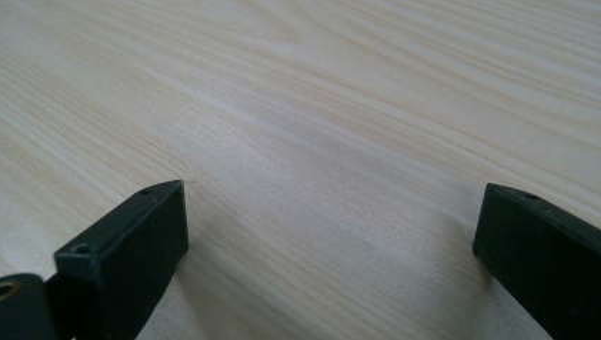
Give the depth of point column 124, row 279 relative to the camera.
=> roughly 55 mm
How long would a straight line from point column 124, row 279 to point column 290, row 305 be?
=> roughly 51 mm
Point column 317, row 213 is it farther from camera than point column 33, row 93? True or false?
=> false
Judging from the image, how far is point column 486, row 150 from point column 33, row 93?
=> roughly 184 mm
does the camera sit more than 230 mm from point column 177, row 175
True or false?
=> false
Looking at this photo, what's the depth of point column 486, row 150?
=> roughly 116 mm
